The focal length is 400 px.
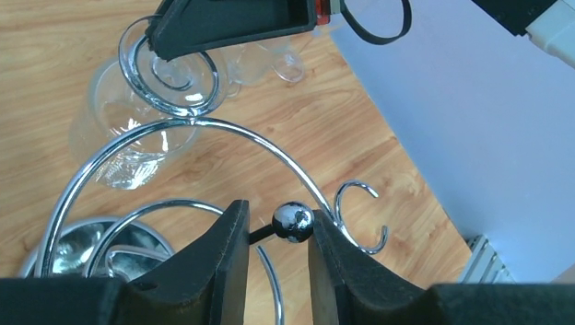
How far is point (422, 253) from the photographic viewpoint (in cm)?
65.0

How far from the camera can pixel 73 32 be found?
0.447 meters

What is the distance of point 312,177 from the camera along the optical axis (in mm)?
575

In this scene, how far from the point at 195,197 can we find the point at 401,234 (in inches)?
13.79

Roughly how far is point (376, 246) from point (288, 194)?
0.538 ft

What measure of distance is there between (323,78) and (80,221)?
45.9cm

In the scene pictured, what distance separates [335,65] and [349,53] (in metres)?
0.113

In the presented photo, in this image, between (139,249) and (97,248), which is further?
(139,249)

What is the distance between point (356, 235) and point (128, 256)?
325 millimetres

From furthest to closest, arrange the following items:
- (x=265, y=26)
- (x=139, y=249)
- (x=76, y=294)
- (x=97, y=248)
(x=139, y=249), (x=97, y=248), (x=265, y=26), (x=76, y=294)

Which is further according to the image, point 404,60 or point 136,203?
point 404,60

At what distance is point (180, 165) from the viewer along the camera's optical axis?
1.503ft

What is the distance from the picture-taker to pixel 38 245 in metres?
0.342

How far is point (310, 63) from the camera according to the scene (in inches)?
26.94

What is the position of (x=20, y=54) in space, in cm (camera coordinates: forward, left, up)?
(40.2, 27.5, 11.1)

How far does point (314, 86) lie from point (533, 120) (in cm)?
36.6

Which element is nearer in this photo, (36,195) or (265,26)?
(265,26)

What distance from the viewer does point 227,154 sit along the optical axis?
503mm

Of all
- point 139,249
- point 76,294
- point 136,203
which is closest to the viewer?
point 76,294

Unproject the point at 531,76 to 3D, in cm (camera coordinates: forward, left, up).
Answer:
(63.6, -38.9, 13.7)

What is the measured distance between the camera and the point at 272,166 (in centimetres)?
53.9

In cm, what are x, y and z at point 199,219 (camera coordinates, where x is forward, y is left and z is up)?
(44.5, 9.9, -6.4)

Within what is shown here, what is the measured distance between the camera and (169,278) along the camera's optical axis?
0.079 meters
